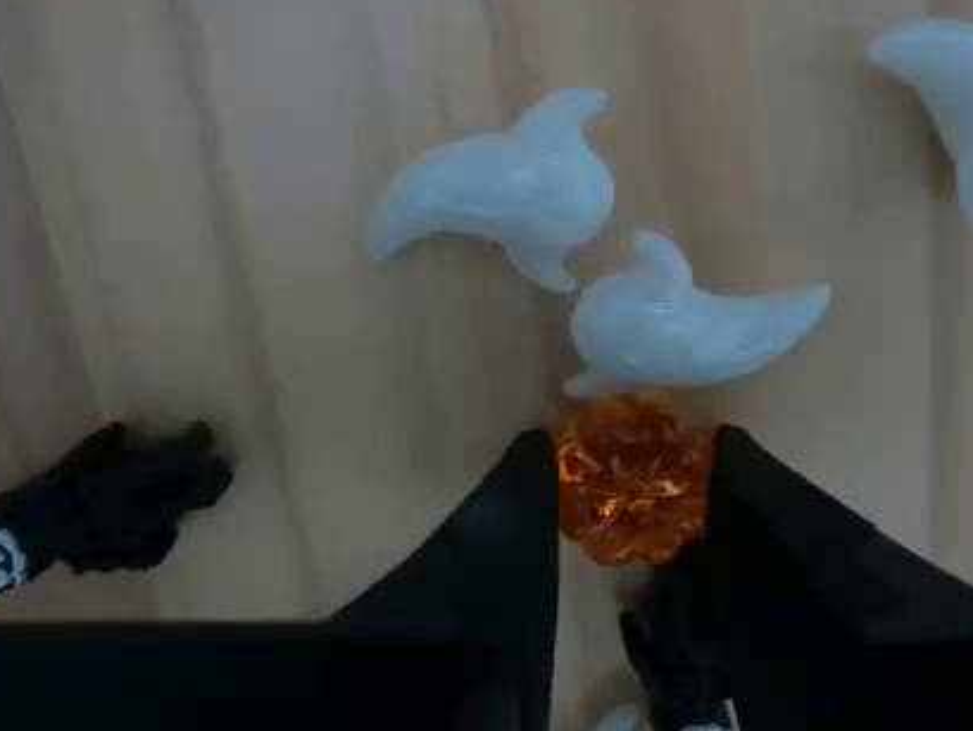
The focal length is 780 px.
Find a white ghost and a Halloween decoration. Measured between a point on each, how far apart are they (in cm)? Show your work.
White ghost: at (510, 186), depth ≈ 9.1 cm
Halloween decoration: at (93, 515), depth ≈ 9.6 cm
Gap across the image ≈ 6.6 cm
Depth gap = 9.6 - 9.1 = 0.5 cm
Straight-line distance = √(gap across the image² + depth gap²) = √(6.6² + 0.5²) = 6.6 cm
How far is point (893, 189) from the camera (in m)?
0.103
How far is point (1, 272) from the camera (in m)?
0.096
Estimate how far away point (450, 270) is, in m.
0.101
